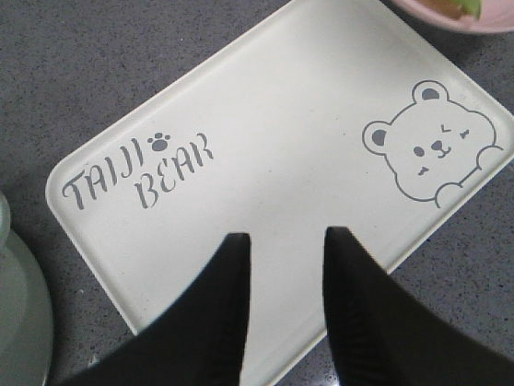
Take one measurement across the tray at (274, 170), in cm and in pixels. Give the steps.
Physical span ≈ 38.0 cm
Endpoints: (122, 314), (418, 35)
Span in pixels = √((418 - 122)² + (314 - 35)²) = 407 px
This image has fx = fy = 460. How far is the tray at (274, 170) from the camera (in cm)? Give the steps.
Distance = focal length · physical span / span in pixels = 460 · 38.0 / 407 = 42.9 cm
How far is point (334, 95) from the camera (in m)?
0.456
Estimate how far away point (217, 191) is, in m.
0.420
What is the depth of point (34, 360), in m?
0.324
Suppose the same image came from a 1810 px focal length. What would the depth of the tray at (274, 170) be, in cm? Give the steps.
Distance = focal length · physical span / span in pixels = 1810 · 38.0 / 407 = 169.0 cm
